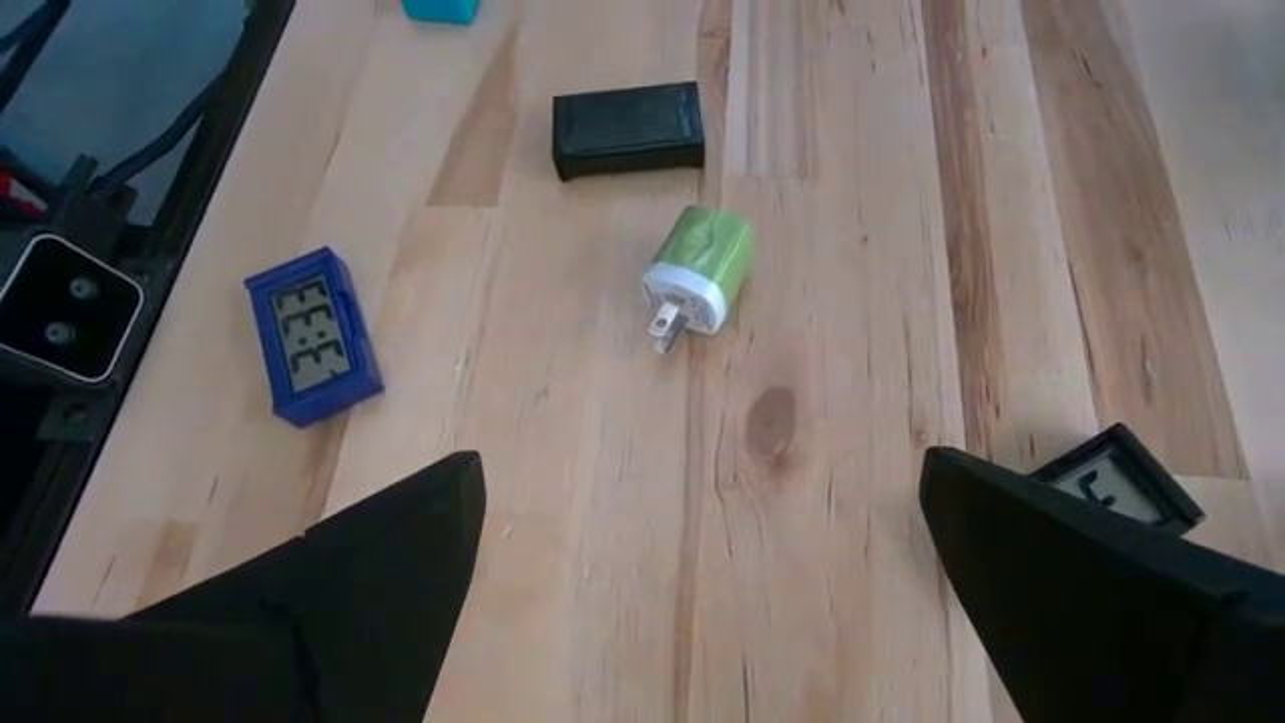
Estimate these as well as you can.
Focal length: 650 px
Report the point-to-point distance between the green-and-white plug at 697,272 and the black block at 627,129. Report lengths in cm.
Answer:
8.4 cm
Could you tell me how long the green-and-white plug at 697,272 is in the real world in cm?
Answer:
5.5 cm
Which is closest to the camera between the green-and-white plug at 697,272 and the black block at 627,129?
Answer:
the green-and-white plug
